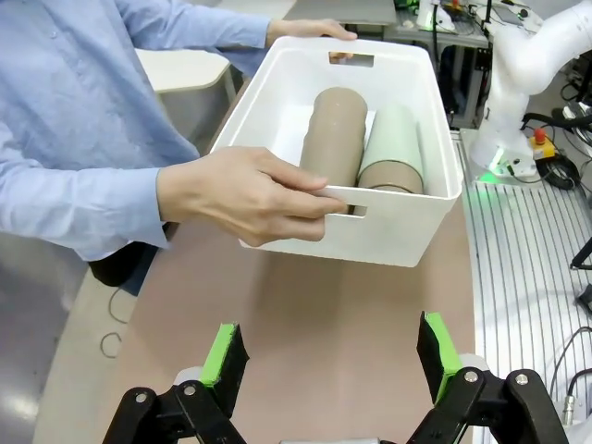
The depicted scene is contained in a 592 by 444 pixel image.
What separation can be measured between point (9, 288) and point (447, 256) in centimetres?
263.2

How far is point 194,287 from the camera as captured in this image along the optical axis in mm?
588

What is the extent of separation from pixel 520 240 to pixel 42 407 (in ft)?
7.323

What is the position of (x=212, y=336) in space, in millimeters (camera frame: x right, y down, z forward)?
(-140, 181, 527)

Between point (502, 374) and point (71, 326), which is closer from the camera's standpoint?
point (502, 374)

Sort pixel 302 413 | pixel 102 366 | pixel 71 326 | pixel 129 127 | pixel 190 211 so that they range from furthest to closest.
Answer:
1. pixel 71 326
2. pixel 102 366
3. pixel 129 127
4. pixel 302 413
5. pixel 190 211

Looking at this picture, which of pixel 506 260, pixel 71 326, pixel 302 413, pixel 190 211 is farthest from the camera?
pixel 71 326

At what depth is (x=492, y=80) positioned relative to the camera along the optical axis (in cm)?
71.2

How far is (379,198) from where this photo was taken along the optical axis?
30.1 centimetres

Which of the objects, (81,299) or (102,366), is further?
(81,299)

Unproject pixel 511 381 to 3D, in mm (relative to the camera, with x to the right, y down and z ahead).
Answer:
(66, 47, 80)

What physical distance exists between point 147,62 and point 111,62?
40.10 inches

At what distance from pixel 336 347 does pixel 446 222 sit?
323 mm

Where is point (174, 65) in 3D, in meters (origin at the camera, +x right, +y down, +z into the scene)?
(-0.514, -0.684, 1.238)

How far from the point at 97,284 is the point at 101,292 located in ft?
0.243

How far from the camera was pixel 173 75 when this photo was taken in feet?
3.855

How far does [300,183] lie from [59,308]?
6.637 feet

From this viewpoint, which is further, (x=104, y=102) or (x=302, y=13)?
(x=302, y=13)

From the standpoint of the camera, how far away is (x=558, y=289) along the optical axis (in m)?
0.619

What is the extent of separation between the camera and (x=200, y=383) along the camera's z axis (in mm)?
99

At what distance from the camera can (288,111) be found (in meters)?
0.543

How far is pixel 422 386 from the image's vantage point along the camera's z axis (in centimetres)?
43.9

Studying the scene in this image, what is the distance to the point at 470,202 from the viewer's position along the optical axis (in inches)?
31.77
